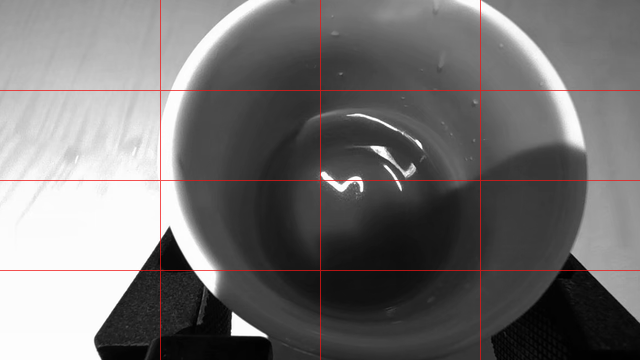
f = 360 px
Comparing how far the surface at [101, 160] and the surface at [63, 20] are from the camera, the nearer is the surface at [101, 160].
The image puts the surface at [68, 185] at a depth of 8.5 inches.
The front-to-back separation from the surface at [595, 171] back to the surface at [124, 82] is 2.1 inches.
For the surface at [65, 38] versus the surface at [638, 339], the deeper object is the surface at [65, 38].
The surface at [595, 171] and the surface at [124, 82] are 11.5 inches apart.
